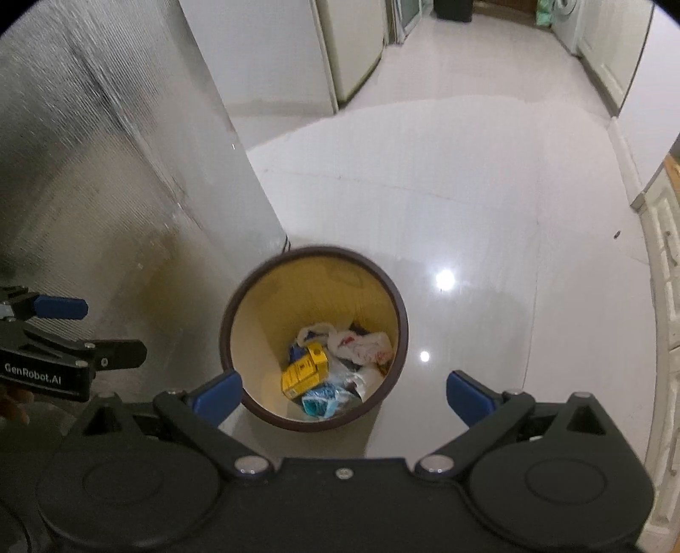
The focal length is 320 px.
**I want to know how far the yellow carton near (304, 372) is from the teal wrapper near (321, 398).**
2.1 in.

**I want to know how far the tall silver textured appliance wall near (106, 170) is from the point at (437, 423).**
26.2 in.

**I want to know how far the point at (196, 66) is from the point at (116, 249).**
10.7 in.

**I want to know how far the point at (274, 115) is from the point at (413, 220).**
28.9 in.

**I want to know how far the point at (535, 342) is from the point at (525, 52).**
65.6 in.

**What distance separates the tall silver textured appliance wall near (106, 170) from the camera?**
10.0 in.

**the camera and the yellow carton near (304, 372) more than 9 in apart? Answer yes or no.**
Yes.

**Please report the distance between the lens and the teal wrapper near (321, 398).**
20.4 in.

